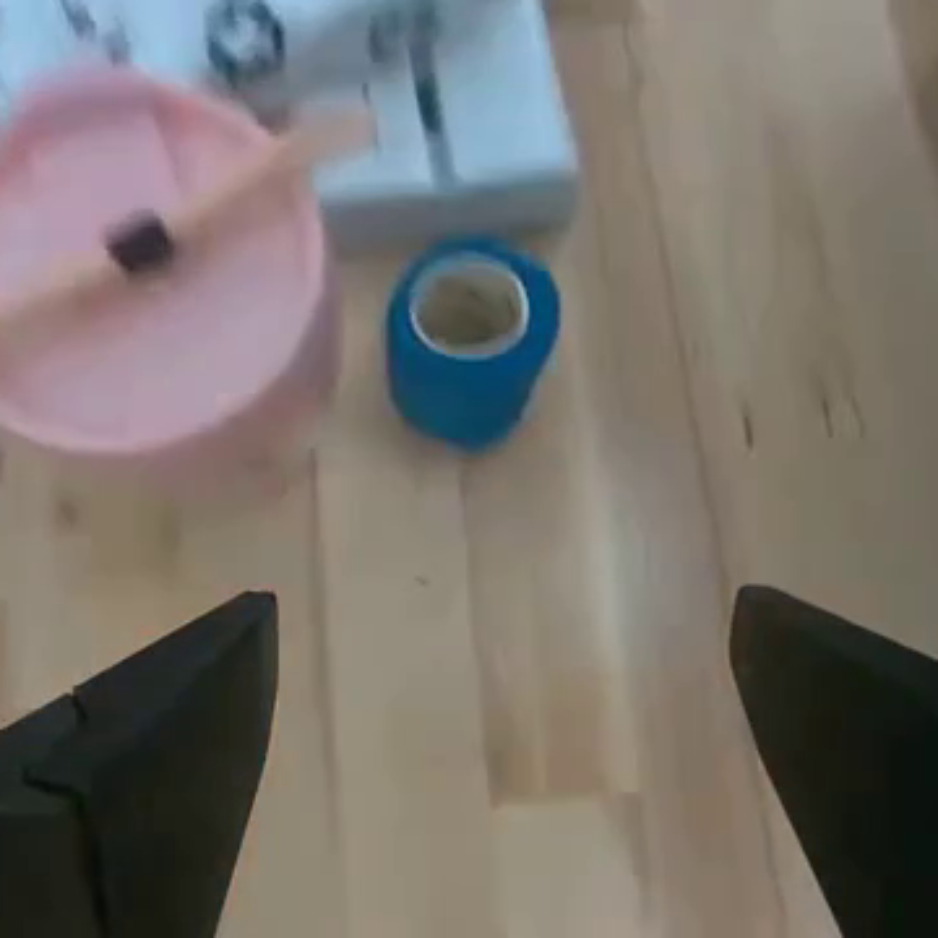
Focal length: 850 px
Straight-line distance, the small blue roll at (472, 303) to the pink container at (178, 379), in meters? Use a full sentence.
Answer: Between the small blue roll at (472, 303) and the pink container at (178, 379), the distance is 0.084 m.
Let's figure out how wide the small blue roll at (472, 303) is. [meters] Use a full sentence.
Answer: In reality, the small blue roll at (472, 303) is 0.041 m wide.
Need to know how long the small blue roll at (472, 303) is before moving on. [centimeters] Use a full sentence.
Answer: The longest visible dimension of the small blue roll at (472, 303) is 6.0 cm.
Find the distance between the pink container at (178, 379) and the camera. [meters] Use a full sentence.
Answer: In camera coordinates, the pink container at (178, 379) has a depth of 0.175 m.
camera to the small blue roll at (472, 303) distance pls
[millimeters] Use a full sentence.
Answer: The small blue roll at (472, 303) sits 224 mm from the camera.
